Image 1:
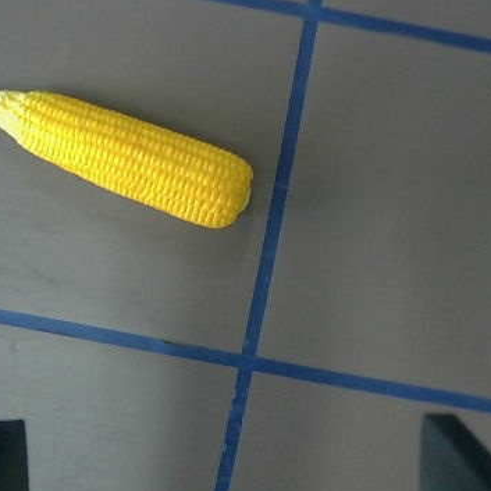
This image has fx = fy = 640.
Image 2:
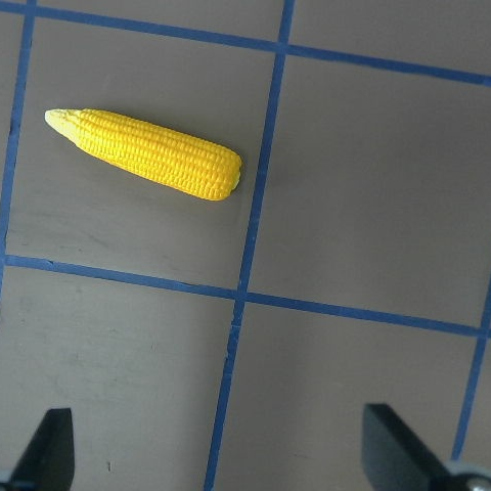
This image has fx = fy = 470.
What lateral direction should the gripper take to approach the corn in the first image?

Left.

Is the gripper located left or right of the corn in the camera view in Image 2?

Right.

